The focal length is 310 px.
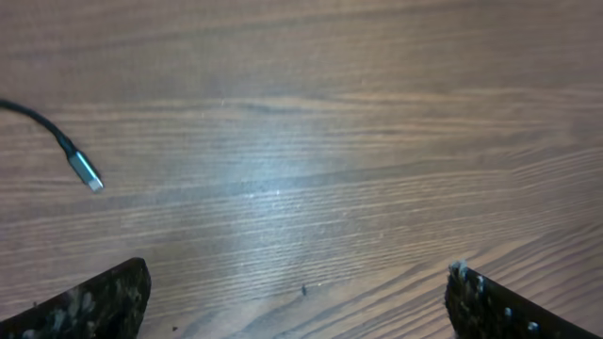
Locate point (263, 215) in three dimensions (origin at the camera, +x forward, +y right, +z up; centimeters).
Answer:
(24.5, -3.1, -3.6)

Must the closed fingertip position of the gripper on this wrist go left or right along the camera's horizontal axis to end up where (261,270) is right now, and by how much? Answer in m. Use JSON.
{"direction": "left", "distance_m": 0.031}

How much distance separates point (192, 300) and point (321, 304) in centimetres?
9.8

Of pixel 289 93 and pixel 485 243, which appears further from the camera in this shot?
pixel 485 243

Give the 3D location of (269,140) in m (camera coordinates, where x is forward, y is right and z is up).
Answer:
(0.259, -0.028, 0.025)

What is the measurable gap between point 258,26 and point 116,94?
135 millimetres

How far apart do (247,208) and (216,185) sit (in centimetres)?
3.1

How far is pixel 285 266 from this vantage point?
241mm

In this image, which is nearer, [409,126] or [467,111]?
[409,126]

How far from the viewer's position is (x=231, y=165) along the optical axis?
0.809 feet

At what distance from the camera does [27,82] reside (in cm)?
22.1

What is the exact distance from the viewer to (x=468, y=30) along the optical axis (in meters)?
0.348

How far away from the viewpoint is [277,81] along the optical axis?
273mm

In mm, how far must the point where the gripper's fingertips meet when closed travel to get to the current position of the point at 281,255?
151

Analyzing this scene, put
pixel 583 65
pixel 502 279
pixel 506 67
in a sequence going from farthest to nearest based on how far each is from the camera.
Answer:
pixel 583 65
pixel 506 67
pixel 502 279

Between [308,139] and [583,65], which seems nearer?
[308,139]

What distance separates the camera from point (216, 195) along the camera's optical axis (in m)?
0.239

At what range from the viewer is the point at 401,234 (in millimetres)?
272

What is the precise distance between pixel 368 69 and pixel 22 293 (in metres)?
0.322

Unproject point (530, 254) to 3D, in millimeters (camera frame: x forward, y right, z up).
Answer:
(305, 230, -85)

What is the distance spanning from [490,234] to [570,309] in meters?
0.113

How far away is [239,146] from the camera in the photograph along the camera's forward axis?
25.2 centimetres

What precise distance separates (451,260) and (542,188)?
144 millimetres

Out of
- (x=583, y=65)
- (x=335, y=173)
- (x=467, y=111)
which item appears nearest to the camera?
(x=335, y=173)

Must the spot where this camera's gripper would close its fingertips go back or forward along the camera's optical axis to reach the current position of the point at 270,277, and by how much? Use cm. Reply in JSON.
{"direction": "forward", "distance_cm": 14.1}

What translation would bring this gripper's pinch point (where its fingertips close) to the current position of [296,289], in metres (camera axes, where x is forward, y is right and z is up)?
(0.144, -0.004, -0.060)

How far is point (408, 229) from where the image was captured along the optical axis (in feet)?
0.904
